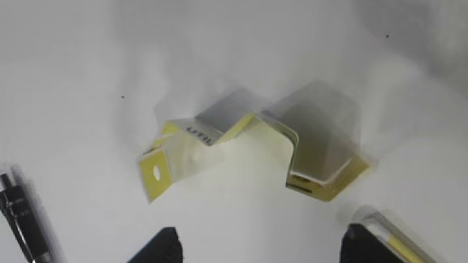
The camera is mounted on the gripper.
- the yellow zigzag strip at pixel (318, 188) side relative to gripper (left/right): Right
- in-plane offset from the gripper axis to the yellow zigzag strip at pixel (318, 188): 31mm right, 22mm down
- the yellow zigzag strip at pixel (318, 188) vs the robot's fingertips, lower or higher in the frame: Higher
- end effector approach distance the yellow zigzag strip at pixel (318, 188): 68mm
